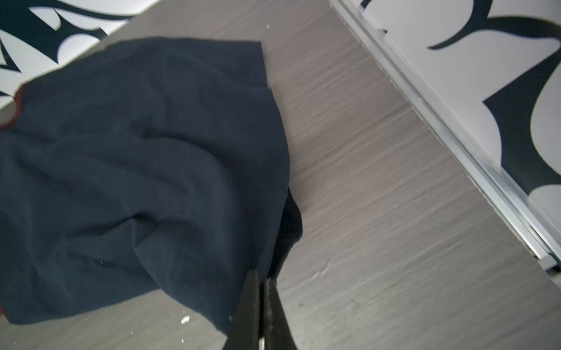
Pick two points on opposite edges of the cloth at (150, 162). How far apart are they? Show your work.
Real size: about 37.3 cm
Opposite edges: (150, 38), (150, 290)
Apparent size = 290 - 38 = 252 px
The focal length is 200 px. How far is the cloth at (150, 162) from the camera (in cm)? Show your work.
Depth = focal length * real size / apparent size = 200 * 37.3 / 252 = 29.6 cm
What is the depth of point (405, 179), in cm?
23.5
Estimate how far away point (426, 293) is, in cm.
20.9
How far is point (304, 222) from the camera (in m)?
0.246
